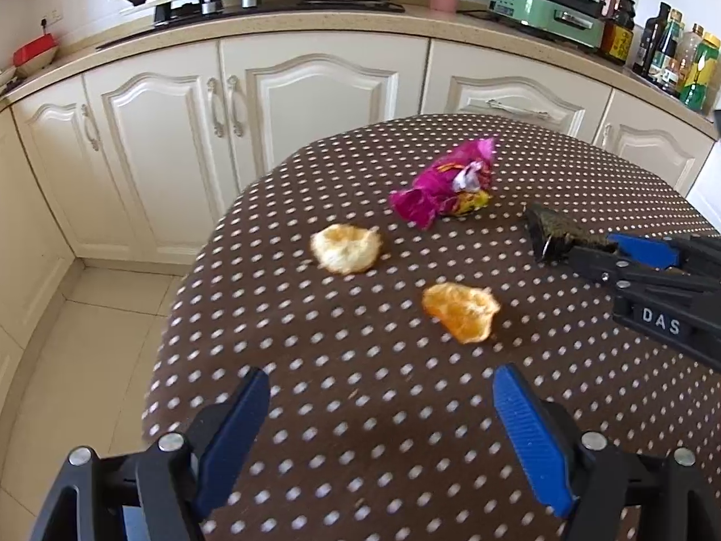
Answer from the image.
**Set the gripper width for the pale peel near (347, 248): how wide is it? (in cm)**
roughly 4 cm

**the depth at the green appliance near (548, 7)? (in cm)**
roughly 53 cm

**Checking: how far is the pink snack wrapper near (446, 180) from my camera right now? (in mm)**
roughly 208 mm

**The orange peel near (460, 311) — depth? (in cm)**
roughly 17 cm

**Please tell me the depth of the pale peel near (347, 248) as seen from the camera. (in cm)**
roughly 19 cm

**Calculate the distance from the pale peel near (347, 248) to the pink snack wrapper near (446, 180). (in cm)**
roughly 8 cm

